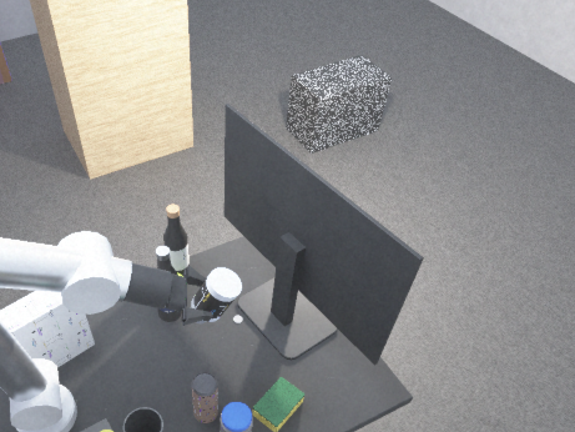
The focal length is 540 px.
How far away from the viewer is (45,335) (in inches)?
42.73

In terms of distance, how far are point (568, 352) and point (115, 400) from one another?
1.75m

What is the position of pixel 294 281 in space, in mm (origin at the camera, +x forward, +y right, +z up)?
(1203, 15, -147)

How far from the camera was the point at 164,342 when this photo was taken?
1256 millimetres

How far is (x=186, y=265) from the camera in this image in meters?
1.38

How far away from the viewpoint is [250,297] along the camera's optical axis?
1.37 meters

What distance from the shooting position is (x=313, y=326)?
1.32m

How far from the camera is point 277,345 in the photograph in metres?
1.27

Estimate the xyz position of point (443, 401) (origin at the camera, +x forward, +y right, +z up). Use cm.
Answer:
(194.3, 54.4, -65.8)

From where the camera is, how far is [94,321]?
127.7 centimetres

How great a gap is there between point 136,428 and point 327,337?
1.645ft

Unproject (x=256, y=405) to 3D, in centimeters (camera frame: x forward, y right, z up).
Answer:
(113.1, -6.6, -40.7)

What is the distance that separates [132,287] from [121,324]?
416mm

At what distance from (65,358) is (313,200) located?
67.8cm

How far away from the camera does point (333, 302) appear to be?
1.15m

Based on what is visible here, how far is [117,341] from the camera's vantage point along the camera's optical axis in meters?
1.24
